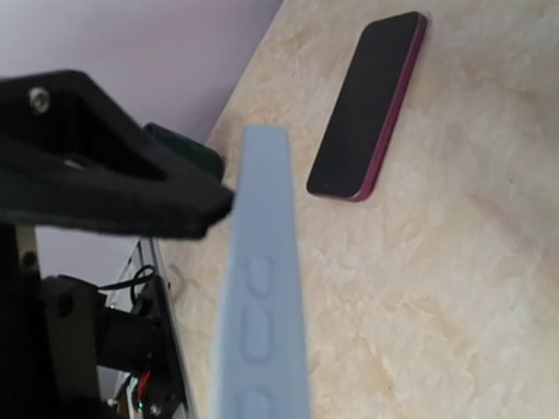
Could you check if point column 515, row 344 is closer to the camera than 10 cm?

No.

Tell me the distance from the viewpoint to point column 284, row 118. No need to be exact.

56 cm.

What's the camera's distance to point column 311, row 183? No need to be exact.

46 cm.

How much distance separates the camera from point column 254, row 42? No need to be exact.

72 cm.

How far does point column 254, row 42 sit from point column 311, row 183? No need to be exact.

32 cm.

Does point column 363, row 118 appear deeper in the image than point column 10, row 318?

Yes.

